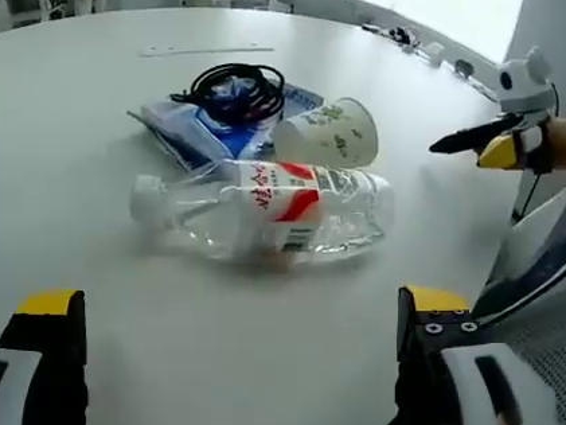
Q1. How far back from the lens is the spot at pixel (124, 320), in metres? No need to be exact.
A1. 0.14

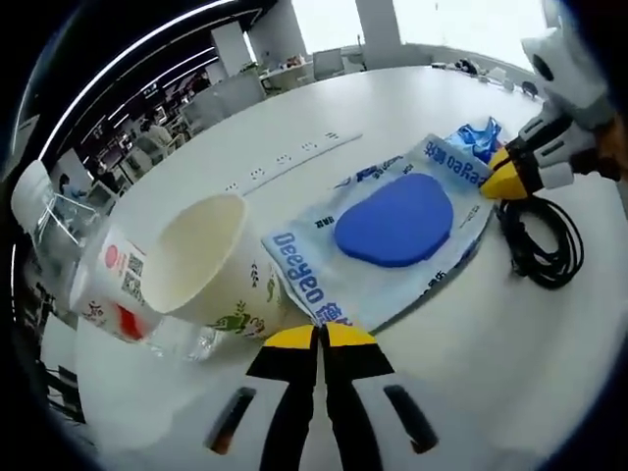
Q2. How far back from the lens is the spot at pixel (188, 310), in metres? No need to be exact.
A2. 0.07

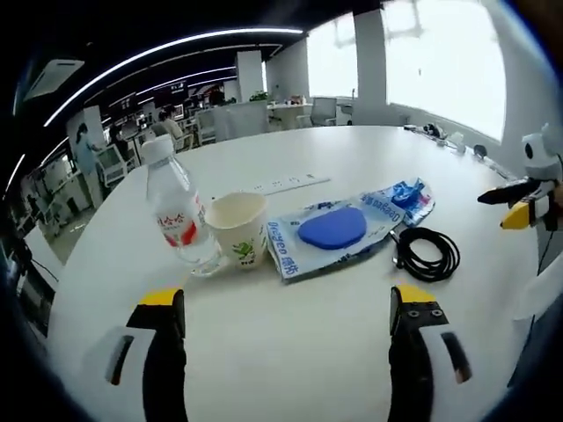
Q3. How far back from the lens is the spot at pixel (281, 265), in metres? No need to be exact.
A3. 0.22

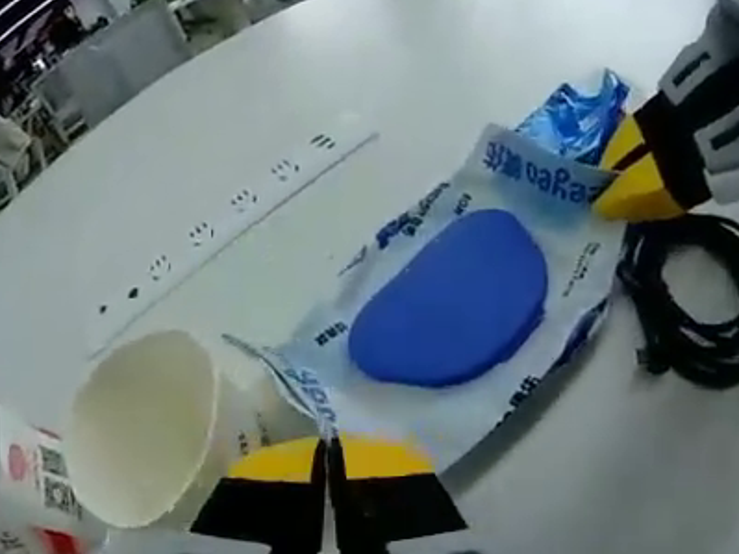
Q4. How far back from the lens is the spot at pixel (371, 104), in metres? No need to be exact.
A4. 0.34

